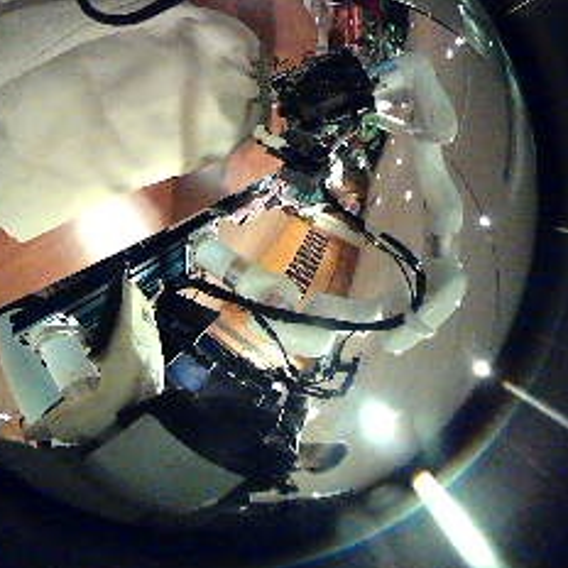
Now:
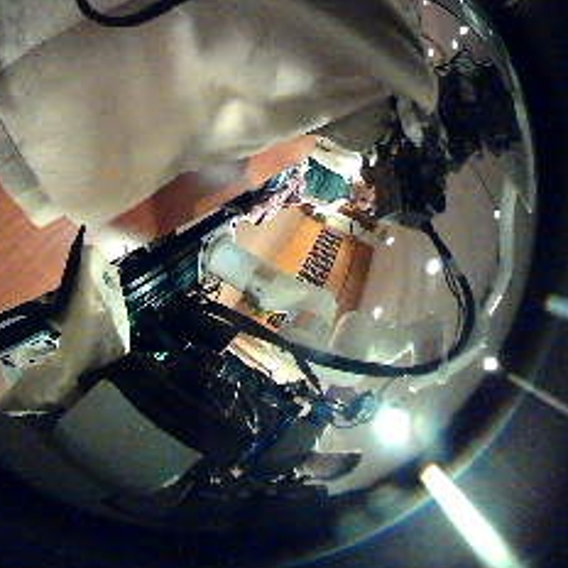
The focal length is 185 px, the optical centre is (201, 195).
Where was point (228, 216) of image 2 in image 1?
[213, 217]
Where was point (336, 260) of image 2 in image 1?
[323, 259]
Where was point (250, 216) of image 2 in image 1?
[235, 216]
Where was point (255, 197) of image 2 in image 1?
[240, 199]
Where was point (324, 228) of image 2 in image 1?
[311, 229]
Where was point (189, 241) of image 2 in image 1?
[178, 237]
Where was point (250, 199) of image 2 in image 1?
[236, 201]
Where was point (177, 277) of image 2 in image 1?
[168, 267]
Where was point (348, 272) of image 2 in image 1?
[335, 271]
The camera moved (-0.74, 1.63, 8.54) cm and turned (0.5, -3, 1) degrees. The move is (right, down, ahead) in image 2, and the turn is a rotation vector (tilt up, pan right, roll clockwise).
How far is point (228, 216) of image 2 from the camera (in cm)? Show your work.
Same point in image 1: (213, 217)
Lens distortion: small
Corrected for the turn = (213, 217) rotated by (-0.5, 3, -1) degrees = (223, 218)
Disparity in x = 223 − 228 = -5 px, too small to triangulate
Depth by eye ≈ 46.3 cm
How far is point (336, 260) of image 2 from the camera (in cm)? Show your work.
Same point in image 1: (323, 259)
Lens distortion: too large to triangulate
Depth by eye ≈ 458.2 cm
